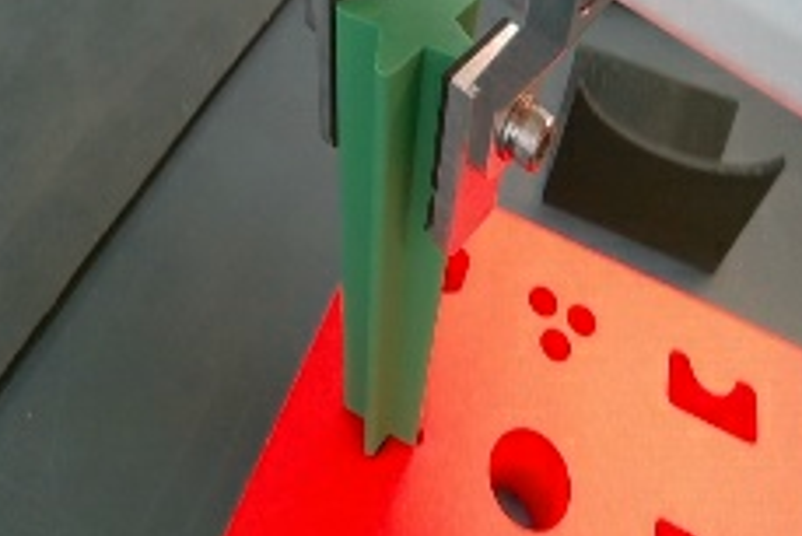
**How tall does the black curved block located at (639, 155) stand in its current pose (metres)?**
0.066 metres

